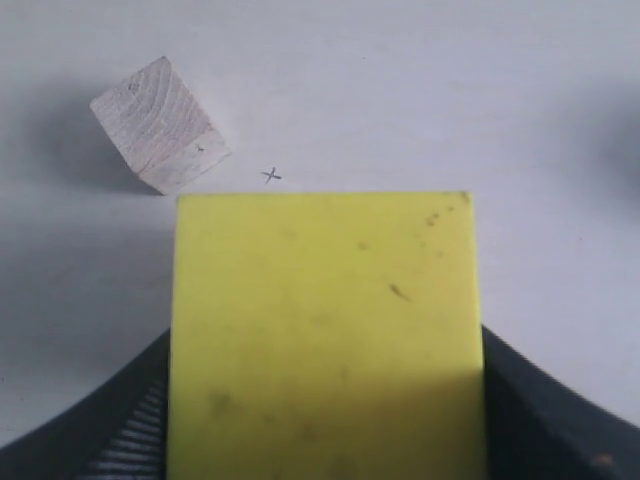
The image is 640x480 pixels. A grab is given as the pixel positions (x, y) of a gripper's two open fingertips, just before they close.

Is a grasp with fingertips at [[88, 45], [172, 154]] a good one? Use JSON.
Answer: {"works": false, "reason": "finger_hits_object"}

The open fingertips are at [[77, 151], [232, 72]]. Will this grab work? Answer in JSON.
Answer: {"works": true}

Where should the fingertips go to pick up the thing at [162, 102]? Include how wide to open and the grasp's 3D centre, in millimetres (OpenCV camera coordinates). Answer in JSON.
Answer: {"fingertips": [[117, 174], [226, 103]], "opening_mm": 61, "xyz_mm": [-70, -39, 237]}

